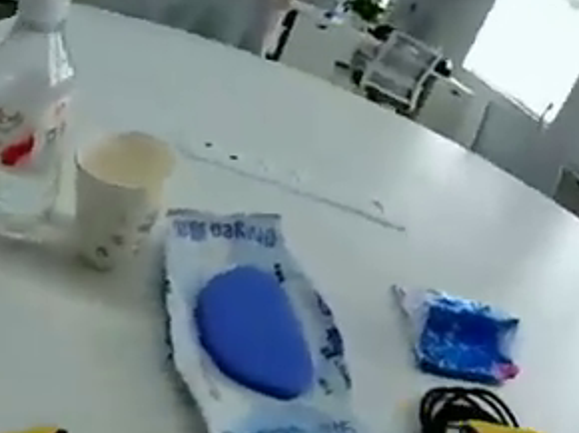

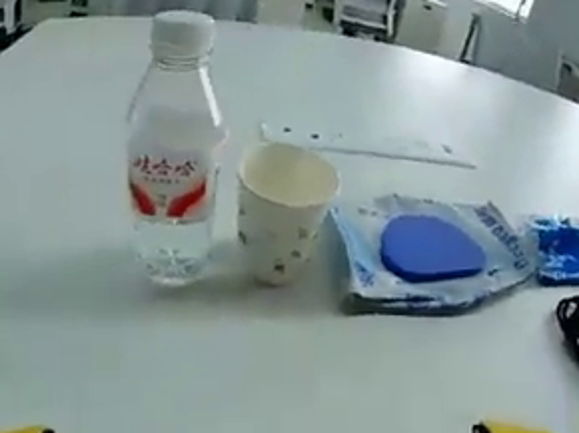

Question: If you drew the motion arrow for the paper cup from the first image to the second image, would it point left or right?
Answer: Right.

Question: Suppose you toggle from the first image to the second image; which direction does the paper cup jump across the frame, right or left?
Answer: Right.

